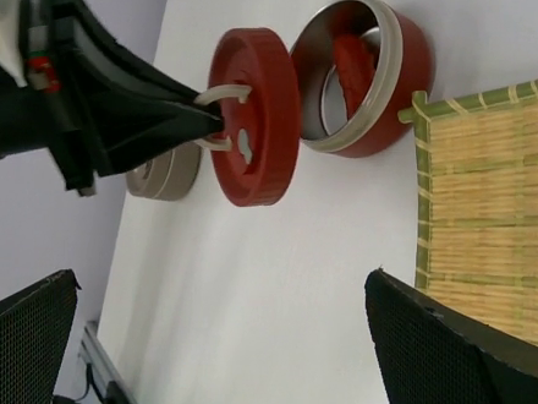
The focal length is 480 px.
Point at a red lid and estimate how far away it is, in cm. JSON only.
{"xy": [256, 172], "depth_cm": 29.2}
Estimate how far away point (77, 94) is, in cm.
24.7
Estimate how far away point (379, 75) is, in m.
0.32
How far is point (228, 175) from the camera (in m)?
0.33
